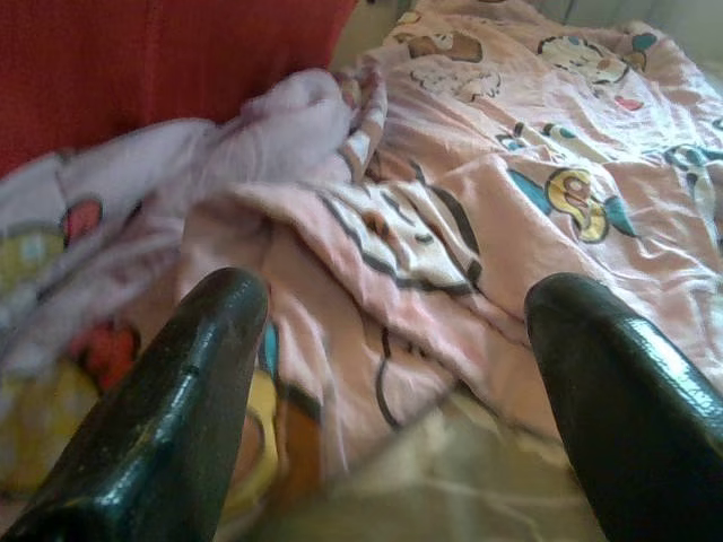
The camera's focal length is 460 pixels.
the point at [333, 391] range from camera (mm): 238
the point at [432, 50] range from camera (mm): 808
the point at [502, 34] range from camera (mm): 942
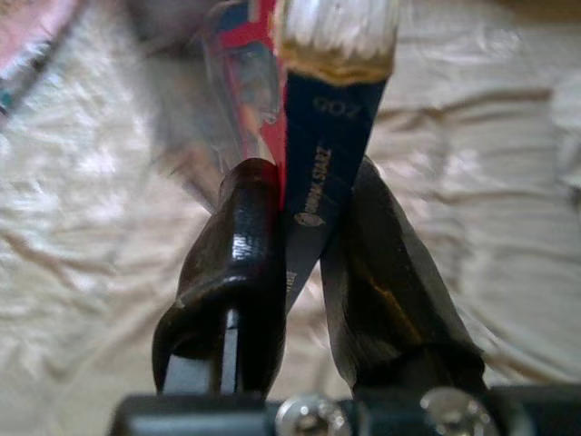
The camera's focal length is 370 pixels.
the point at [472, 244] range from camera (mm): 416
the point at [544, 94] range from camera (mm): 506
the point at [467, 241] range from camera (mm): 419
